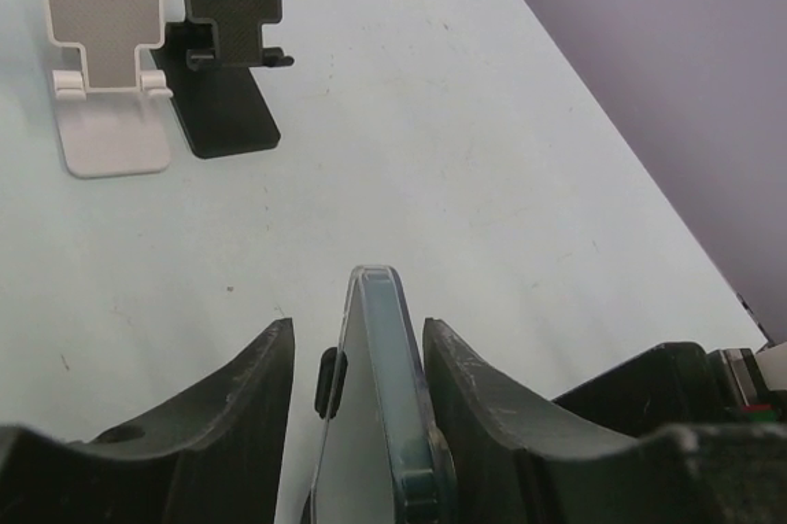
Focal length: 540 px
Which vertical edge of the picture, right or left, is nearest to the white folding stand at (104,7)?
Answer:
left
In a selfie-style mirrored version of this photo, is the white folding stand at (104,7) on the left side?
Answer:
no
